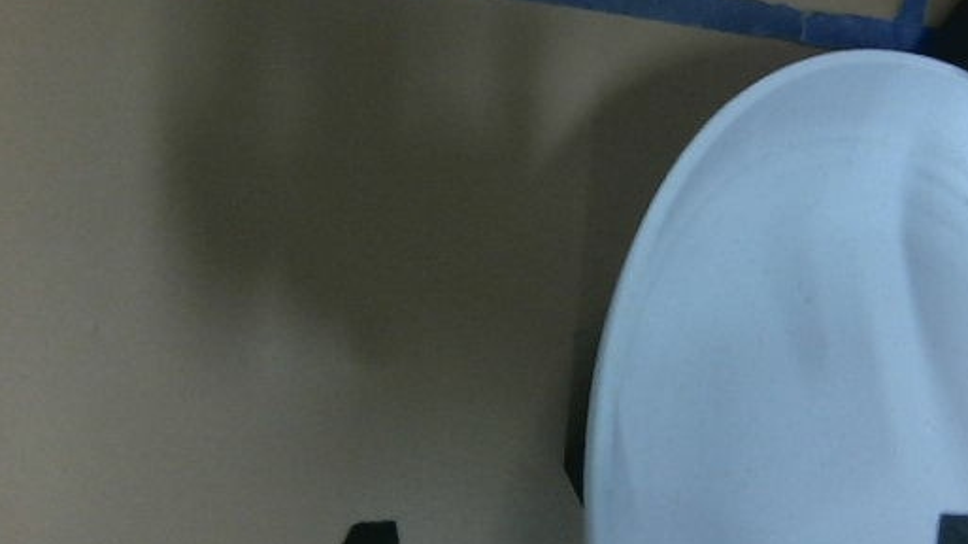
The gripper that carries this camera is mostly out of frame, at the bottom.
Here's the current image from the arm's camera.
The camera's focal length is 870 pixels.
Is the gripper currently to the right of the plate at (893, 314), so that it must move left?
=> No
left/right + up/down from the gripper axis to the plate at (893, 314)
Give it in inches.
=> 2.4 inches right, then 1.1 inches up
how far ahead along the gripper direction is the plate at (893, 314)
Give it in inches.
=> 2.4 inches
